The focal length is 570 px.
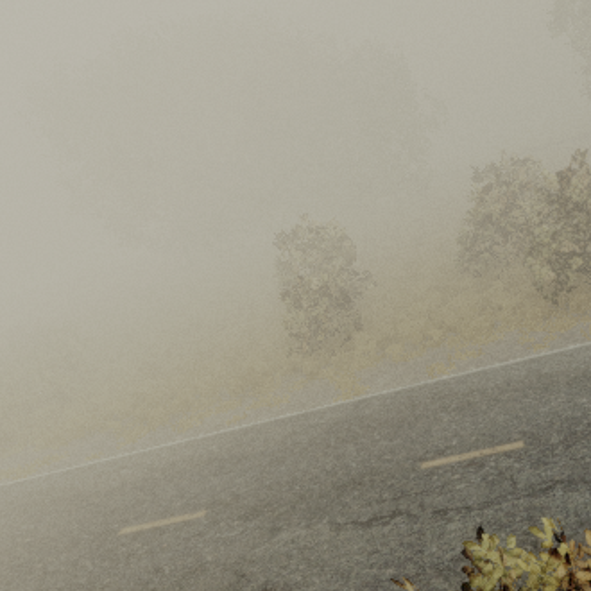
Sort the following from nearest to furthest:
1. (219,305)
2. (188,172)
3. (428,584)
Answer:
(428,584)
(219,305)
(188,172)

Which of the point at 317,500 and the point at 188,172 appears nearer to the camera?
the point at 317,500

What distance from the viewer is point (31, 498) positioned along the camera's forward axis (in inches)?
578

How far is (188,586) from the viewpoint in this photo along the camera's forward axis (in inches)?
354

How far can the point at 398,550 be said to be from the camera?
784 cm

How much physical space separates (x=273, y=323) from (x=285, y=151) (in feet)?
94.0

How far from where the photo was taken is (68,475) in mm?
15368

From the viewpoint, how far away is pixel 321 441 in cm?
1184

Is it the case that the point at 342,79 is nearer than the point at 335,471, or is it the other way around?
the point at 335,471

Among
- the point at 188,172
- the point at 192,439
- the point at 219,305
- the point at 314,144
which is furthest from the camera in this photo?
the point at 188,172

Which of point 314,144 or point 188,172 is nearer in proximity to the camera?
point 314,144

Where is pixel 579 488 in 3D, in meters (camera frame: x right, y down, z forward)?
(4.00, 2.73, 7.47)

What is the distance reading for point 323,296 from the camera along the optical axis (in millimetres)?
17978

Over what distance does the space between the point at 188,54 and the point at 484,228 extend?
32.0m

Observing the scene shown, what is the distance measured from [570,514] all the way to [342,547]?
3302 mm

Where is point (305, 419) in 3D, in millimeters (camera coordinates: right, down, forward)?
(294, 2868, 13293)
